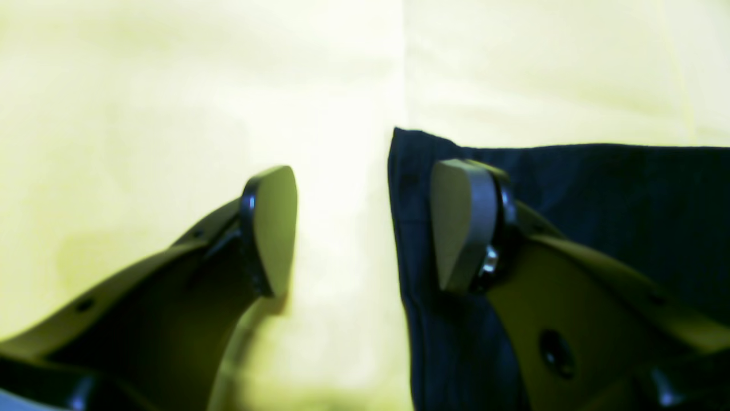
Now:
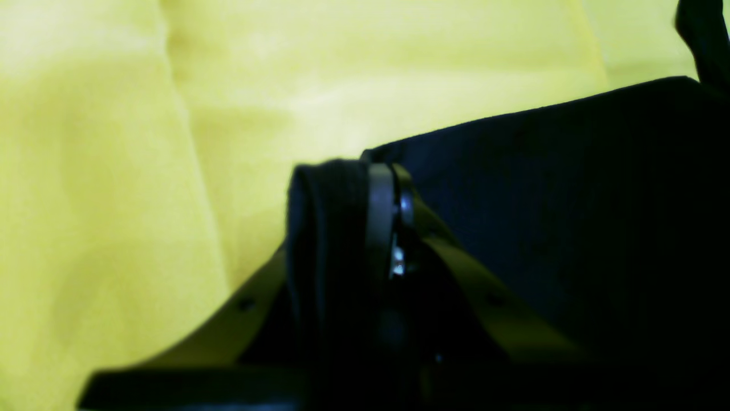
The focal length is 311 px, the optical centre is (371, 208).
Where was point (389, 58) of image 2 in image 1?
[521, 99]
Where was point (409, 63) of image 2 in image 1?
[534, 105]
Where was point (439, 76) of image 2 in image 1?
[555, 119]
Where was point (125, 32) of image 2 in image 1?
[355, 52]
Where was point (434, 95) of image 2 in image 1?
[550, 132]
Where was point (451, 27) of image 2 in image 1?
[568, 83]
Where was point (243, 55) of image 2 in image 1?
[424, 80]
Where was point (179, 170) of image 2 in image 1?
[376, 152]
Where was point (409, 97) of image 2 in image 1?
[532, 131]
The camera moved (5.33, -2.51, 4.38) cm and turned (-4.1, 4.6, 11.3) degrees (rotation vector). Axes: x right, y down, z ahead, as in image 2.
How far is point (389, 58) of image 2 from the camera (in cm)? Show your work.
Match in image 1: (521, 99)
Lens distortion: small
Without the rotation = (521, 99) rotated by (4.1, -4.6, -11.3) degrees = (470, 52)
Shift in x = 470 - 389 = 81 px
Pixels from centre = 470 - 371 = 99 px
Depth = (focal length * move right - pixels from centre * move ahead) / shift = (311 * 5.33 - 99 * 4.38) / 81 = (1657.63 - 433.62) / 81 = 1224.01 / 81 = 15.1 cm
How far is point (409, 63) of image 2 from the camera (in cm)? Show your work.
Match in image 1: (534, 105)
Lens distortion: small
Without the rotation = (534, 105) rotated by (4.1, -4.6, -11.3) degrees = (483, 56)
Shift in x = 483 - 409 = 74 px
Pixels from centre = 483 - 371 = 112 px
Depth = (focal length * move right - pixels from centre * move ahead) / shift = (311 * 5.33 - 112 * 4.38) / 74 = (1657.63 - 490.56) / 74 = 1167.07 / 74 = 15.8 cm
